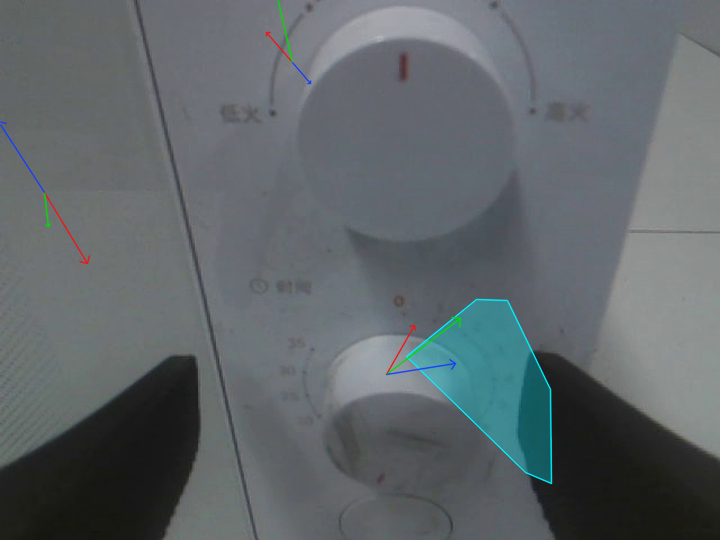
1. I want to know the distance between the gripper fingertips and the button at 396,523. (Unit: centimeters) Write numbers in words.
eight centimetres
